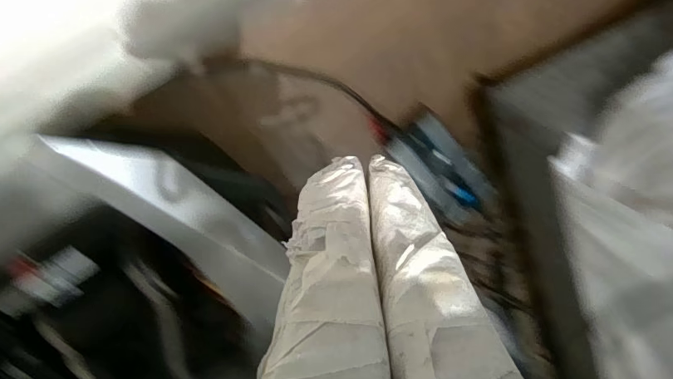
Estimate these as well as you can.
Prompt: how far between the point at 38,189 and the point at 151,187
Options: 11.9 centimetres | 5.7 centimetres
Response: 11.9 centimetres

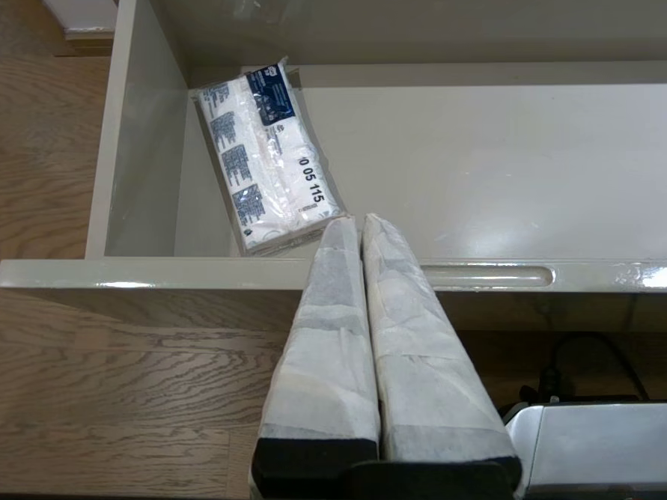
Prompt: how far between the point at 207,441 and the point at 552,468
Options: 54.2 centimetres | 24.2 centimetres | 16.2 centimetres | 36.2 centimetres
Response: 54.2 centimetres

